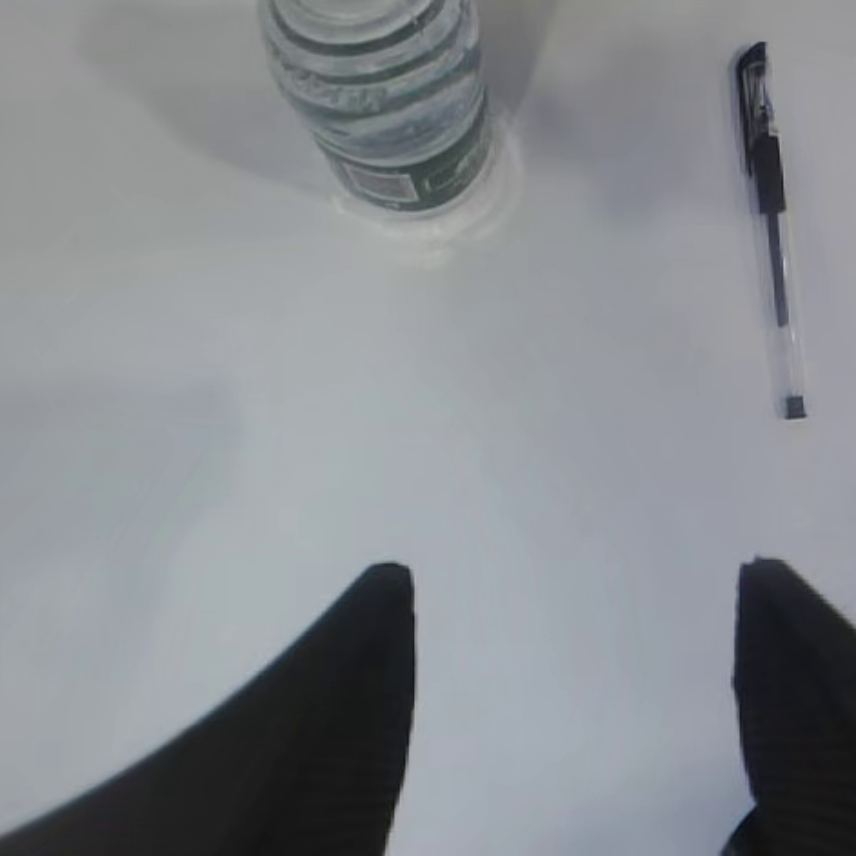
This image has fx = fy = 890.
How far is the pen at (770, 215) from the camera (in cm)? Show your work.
True size: about 14.7 cm
Edges: (748, 49), (797, 419)
Size in the image = sqrt((797 - 748)^2 + (419 - 49)^2) = 373 px
Distance = focal length * true size / size in the image = 890 * 14.7 / 373 = 35.1 cm
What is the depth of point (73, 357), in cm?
33.3
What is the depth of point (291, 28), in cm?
21.3
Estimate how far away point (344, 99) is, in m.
0.229
